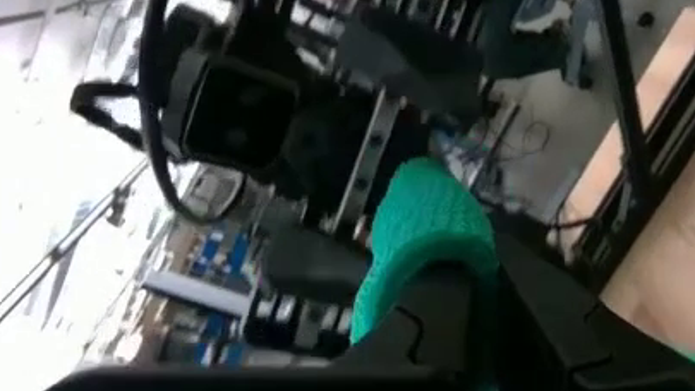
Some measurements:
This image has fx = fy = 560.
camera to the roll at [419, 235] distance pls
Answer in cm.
Close to 8.9 centimetres.
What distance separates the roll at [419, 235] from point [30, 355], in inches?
approx 207.5 inches
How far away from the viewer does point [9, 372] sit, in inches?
Looks like 179.6 inches.
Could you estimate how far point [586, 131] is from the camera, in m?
Roughly 2.416 metres.
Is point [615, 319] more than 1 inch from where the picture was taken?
Yep
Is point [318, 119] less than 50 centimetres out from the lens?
Yep
